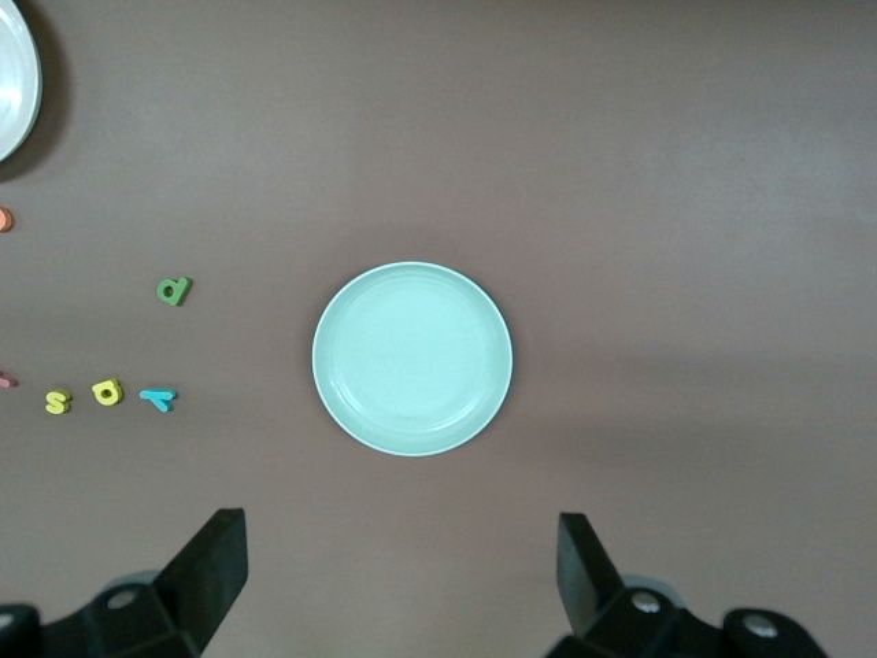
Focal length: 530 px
Please report the distance between the fingertips and the green plate at [411, 359].
[A] 38 cm
[B] 54 cm
[C] 27 cm
A

